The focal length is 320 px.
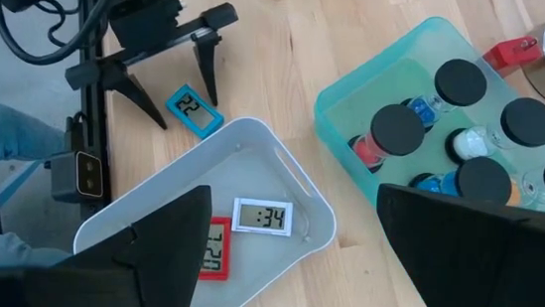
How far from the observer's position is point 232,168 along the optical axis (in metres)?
0.367

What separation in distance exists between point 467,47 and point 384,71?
0.092 meters

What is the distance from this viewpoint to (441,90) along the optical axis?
0.973ft

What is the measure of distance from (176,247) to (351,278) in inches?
12.26

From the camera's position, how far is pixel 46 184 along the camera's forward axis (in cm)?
109.1

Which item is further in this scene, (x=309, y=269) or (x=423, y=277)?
(x=309, y=269)

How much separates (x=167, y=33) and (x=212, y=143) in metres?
0.118

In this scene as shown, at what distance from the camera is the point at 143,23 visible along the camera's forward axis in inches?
11.41

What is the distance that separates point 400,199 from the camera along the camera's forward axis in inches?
3.60

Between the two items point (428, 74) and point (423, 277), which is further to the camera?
point (428, 74)

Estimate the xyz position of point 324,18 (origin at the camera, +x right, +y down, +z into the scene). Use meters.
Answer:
(0.068, -0.178, 0.421)

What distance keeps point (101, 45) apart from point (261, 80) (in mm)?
210

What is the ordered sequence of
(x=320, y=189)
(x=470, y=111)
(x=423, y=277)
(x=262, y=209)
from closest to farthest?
(x=423, y=277) → (x=262, y=209) → (x=320, y=189) → (x=470, y=111)

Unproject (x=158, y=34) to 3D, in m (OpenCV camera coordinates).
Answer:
(-0.111, -0.116, 0.308)

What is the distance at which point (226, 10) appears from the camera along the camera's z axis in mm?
329

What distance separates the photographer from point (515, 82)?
16.27 inches

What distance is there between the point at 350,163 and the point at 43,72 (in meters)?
1.329

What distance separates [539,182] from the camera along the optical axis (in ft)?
0.961

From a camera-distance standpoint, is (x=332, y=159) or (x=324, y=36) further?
(x=324, y=36)

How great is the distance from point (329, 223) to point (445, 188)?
0.388 feet

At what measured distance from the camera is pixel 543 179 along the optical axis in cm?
28.7

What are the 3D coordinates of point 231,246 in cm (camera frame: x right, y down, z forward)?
(-4.4, 10.0, 34.7)

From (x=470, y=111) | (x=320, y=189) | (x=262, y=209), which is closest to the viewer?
(x=262, y=209)
